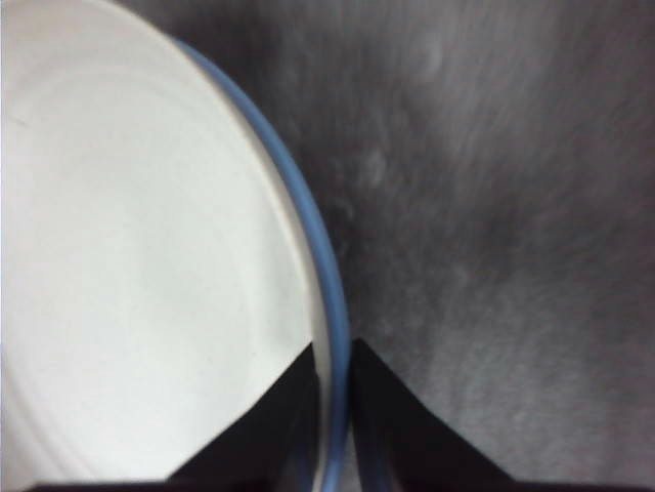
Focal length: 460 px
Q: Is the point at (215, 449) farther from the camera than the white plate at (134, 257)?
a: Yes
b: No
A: b
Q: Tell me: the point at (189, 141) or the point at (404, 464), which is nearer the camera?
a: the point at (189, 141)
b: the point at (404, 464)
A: b
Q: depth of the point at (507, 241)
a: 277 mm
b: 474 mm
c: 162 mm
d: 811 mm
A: c
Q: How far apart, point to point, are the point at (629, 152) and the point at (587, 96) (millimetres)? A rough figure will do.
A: 23 mm.
